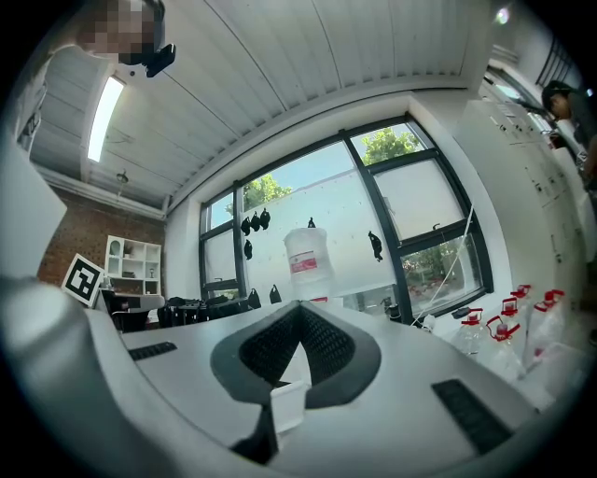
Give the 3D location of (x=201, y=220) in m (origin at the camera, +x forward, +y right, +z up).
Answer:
(2.339, -1.853, 0.252)

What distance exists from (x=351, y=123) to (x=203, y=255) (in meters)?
2.996

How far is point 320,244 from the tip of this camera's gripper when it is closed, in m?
0.755

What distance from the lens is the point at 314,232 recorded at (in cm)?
86.5

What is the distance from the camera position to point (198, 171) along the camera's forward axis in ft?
6.842

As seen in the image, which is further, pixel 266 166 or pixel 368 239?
pixel 266 166

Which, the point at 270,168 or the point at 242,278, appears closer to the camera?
the point at 242,278

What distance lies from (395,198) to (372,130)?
101.3 centimetres

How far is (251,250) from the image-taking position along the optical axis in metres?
1.800

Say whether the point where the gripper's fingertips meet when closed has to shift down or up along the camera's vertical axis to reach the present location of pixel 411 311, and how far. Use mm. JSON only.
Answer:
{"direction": "down", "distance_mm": 610}

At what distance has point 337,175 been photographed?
153.6 cm

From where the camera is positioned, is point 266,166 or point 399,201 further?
point 266,166

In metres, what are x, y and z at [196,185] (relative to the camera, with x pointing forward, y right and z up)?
(2.121, -1.842, 0.876)

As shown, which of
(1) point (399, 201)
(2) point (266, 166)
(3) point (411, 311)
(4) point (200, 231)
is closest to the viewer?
(3) point (411, 311)

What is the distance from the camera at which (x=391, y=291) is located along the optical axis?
1.140 m

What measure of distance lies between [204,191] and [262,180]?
3.784ft

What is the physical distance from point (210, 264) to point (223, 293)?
1.816 ft

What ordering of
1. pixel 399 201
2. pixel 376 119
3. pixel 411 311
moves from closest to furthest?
pixel 411 311 < pixel 399 201 < pixel 376 119

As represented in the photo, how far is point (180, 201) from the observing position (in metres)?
2.394

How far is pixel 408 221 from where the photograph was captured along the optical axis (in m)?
1.117

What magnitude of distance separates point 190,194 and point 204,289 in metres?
1.775

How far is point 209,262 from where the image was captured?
6.807 ft

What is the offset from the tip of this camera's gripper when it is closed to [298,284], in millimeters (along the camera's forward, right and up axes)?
(702, 1, -246)

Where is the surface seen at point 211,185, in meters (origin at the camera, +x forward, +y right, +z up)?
(2.085, -1.485, 0.826)

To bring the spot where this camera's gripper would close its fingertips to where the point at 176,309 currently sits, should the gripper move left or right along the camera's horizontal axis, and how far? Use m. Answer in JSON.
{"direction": "left", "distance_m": 1.184}

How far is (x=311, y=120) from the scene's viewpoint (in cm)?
142.3

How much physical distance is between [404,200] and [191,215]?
317.6cm
